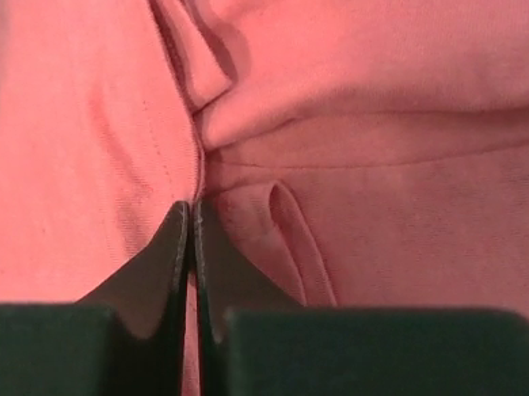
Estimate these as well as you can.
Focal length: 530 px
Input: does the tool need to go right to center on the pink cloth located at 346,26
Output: Yes
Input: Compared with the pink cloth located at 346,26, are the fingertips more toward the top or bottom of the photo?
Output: Bottom
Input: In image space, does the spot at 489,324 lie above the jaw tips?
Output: No
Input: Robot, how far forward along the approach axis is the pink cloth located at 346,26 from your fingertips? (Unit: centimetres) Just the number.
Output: 3
